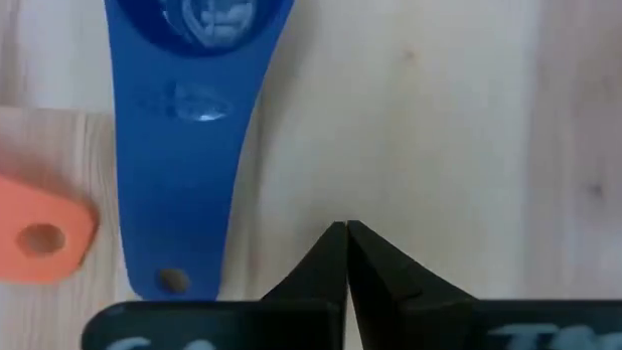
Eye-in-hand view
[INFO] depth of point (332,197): 11.1 cm.
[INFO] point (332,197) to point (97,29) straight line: 9.9 cm.
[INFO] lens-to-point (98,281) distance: 11.0 cm.
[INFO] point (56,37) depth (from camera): 11.2 cm.
